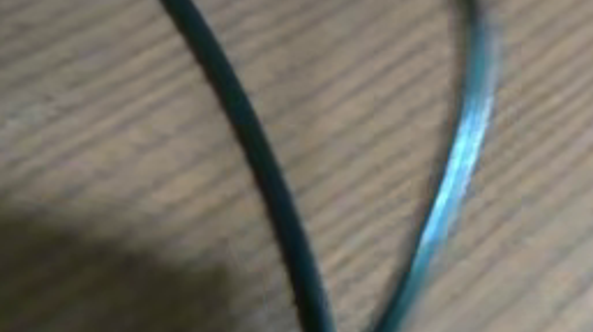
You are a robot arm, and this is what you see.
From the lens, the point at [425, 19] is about seventeen centimetres away.
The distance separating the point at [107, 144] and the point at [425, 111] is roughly seven centimetres.
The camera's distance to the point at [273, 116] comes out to fifteen centimetres.
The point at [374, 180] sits fifteen centimetres from the camera.
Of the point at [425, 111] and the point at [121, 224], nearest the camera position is the point at [121, 224].
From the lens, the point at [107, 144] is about thirteen centimetres away.
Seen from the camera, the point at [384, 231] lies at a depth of fifteen centimetres.
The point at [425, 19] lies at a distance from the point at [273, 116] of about five centimetres.
